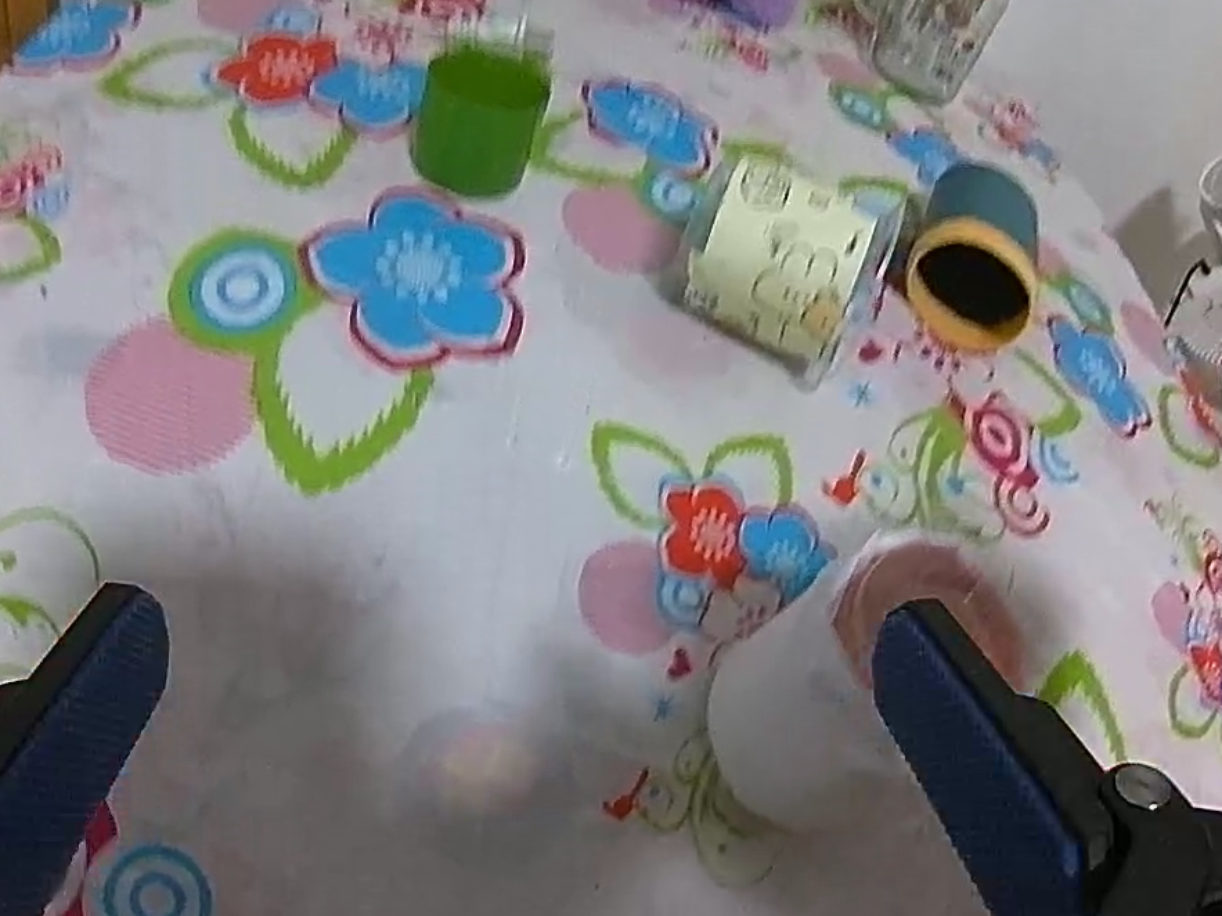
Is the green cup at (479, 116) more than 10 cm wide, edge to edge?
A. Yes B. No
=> B
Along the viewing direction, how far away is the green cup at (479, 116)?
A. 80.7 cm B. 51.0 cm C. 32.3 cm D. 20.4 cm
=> C
